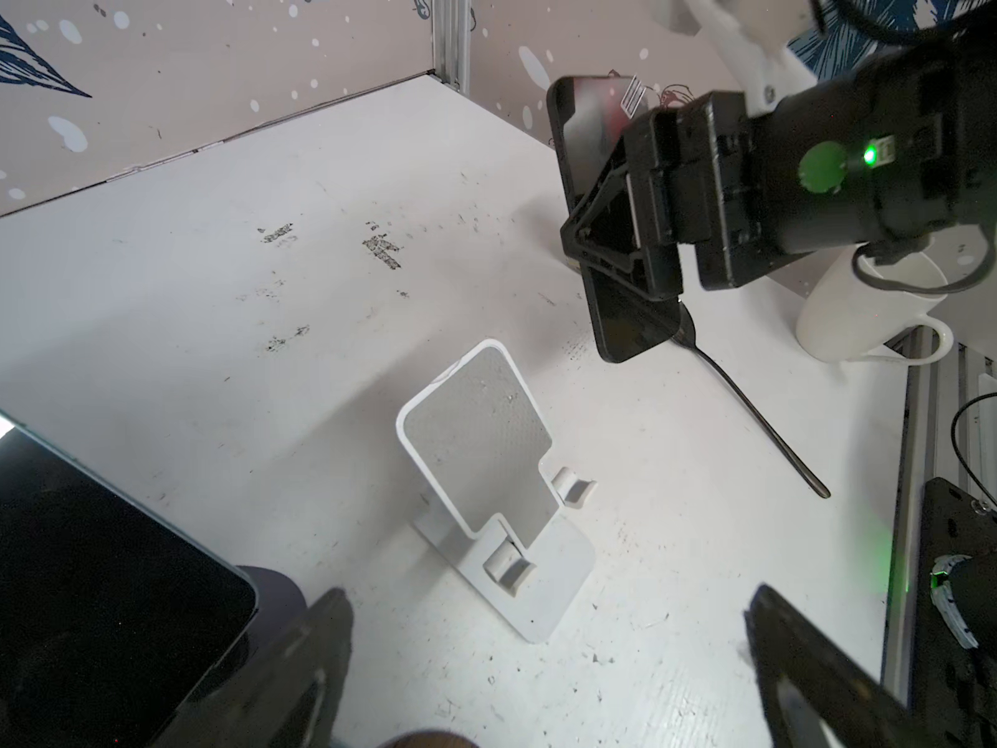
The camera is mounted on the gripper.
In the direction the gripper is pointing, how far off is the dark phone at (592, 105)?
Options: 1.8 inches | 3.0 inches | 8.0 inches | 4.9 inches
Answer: 8.0 inches
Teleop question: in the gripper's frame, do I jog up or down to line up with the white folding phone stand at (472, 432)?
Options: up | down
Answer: down
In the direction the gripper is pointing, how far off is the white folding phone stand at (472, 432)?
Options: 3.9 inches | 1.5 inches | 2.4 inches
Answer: 3.9 inches
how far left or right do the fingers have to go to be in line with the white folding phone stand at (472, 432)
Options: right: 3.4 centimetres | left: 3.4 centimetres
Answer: left: 3.4 centimetres
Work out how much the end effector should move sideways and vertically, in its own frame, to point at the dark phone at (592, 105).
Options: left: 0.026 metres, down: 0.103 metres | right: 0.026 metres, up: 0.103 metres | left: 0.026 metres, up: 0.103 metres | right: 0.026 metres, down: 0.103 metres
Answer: right: 0.026 metres, up: 0.103 metres
